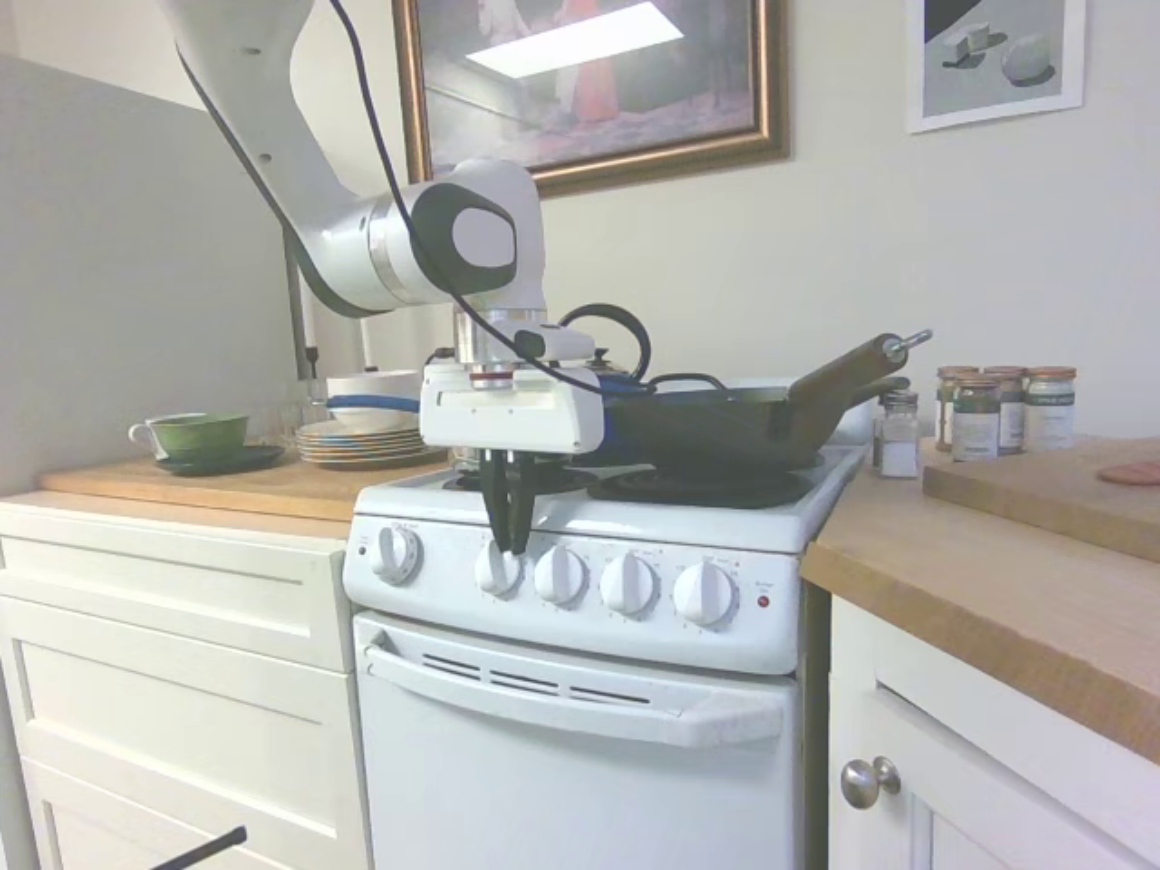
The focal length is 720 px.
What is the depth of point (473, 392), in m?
0.669
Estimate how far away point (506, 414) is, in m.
0.645
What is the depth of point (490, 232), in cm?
56.6
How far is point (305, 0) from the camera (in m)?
0.460
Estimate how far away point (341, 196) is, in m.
0.603
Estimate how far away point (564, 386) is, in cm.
59.7
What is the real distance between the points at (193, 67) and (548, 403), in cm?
35.0
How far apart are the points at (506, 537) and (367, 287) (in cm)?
25.3
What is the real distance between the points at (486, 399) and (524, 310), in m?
0.091
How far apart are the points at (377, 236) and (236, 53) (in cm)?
14.3
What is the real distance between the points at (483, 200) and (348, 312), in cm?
16.1
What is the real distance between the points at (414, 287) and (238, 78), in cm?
17.8
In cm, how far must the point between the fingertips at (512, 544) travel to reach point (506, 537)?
1.5
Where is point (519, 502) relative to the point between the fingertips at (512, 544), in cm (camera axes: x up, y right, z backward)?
4.1, 0.8, 1.8
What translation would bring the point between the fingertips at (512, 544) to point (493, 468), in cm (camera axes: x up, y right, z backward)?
7.2, -1.6, 1.1
